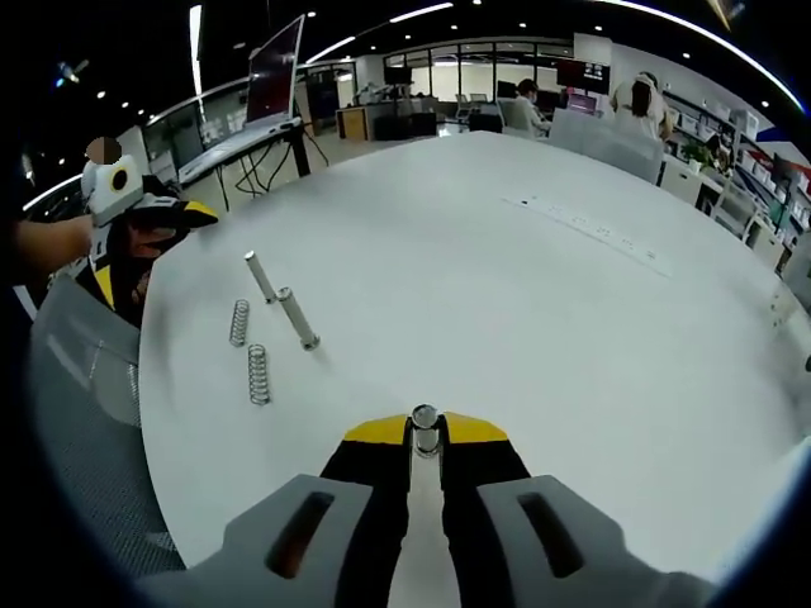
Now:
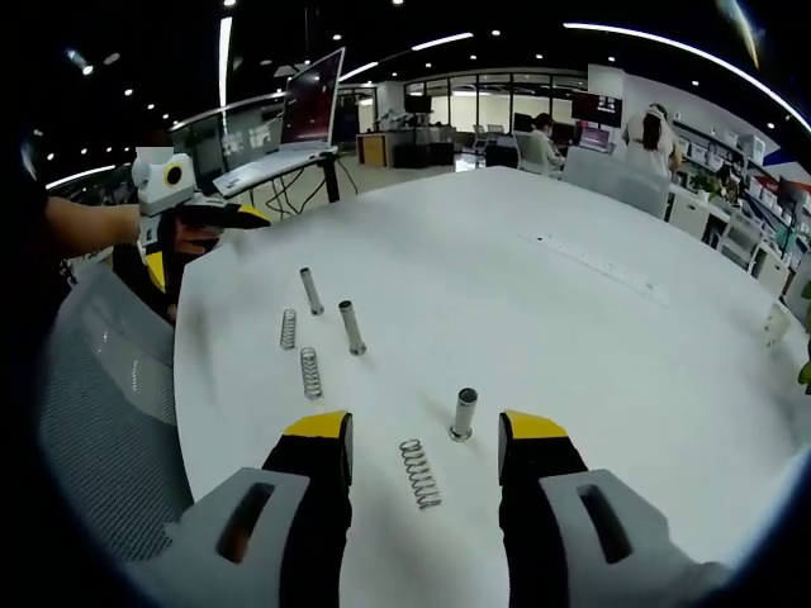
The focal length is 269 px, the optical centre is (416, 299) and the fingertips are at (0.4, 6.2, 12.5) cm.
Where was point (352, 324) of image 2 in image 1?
[299, 317]
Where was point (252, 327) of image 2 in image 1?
[208, 322]
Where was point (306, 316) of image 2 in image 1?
[259, 306]
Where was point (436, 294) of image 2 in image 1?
[405, 269]
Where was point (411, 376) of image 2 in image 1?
[370, 373]
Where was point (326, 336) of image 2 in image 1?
[278, 329]
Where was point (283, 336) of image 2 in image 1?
[233, 331]
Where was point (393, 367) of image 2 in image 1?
[350, 363]
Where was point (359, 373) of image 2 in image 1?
[312, 370]
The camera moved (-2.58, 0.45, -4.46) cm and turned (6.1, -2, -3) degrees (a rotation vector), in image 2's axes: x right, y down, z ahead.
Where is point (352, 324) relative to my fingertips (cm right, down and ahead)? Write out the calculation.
Same point in image 1: (299, 317)
Lens distortion: too large to triangulate
Estimated depth ~ 22.8 cm
Right of the camera = (x - centre x) * depth / focal length = (352 - 416) * 22.8 / 269 = -5.4 cm
Down from the camera = (y - centre y) * depth / focal length = (324 - 299) * 22.8 / 269 = 2.1 cm
From the fingertips = (right, down, depth) - fingertips = (-5.4, 2.1, 22.8) - (0.4, 6.2, 12.5) = (-5.8, -4.1, 10.3) cm
Would closing now pinch that exact spot? no
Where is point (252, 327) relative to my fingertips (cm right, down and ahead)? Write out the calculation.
Same point in image 1: (208, 322)
Lens distortion: too large to triangulate
Estimated depth ~ 28.3 cm
Right of the camera ~ -20.0 cm
Down from the camera ~ 3.5 cm
From the fingertips = (right, down, depth) - fingertips = (-20.0, 3.5, 28.3) - (0.4, 6.2, 12.5) = (-20.4, -2.7, 15.8) cm
Would closing now pinch that exact spot? no
